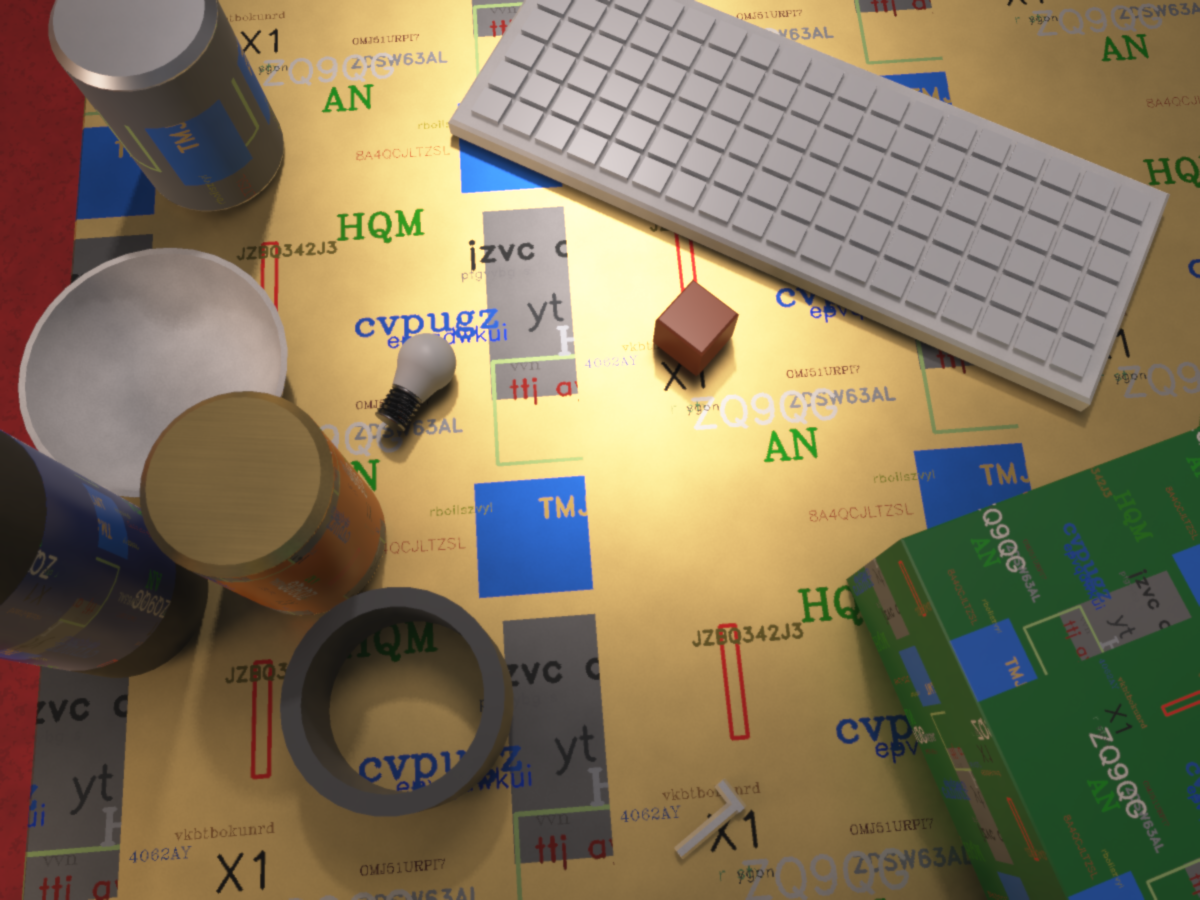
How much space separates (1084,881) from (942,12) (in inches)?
18.03

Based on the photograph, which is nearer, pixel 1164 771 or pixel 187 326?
pixel 1164 771

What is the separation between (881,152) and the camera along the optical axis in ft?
1.781

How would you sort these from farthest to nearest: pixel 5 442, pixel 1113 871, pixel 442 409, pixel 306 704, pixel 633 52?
pixel 633 52 → pixel 442 409 → pixel 306 704 → pixel 1113 871 → pixel 5 442

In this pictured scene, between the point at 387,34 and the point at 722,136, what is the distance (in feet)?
0.657

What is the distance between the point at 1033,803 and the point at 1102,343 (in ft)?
0.806

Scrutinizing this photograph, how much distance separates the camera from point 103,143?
560mm

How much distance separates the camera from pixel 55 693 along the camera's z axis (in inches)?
18.70

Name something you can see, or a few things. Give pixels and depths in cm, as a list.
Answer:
- keyboard (825, 179): 53.5 cm

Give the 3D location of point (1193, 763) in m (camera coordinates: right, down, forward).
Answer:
(0.217, 0.115, 0.377)

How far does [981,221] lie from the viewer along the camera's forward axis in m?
0.531

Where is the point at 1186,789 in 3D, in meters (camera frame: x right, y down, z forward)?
(0.213, 0.123, 0.374)

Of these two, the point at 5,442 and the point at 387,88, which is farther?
the point at 387,88

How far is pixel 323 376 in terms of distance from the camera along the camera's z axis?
1.708ft

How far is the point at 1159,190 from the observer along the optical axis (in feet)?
1.762

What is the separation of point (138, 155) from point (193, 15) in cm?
8.2

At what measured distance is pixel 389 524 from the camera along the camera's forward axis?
498mm

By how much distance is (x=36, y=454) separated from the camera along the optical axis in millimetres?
360
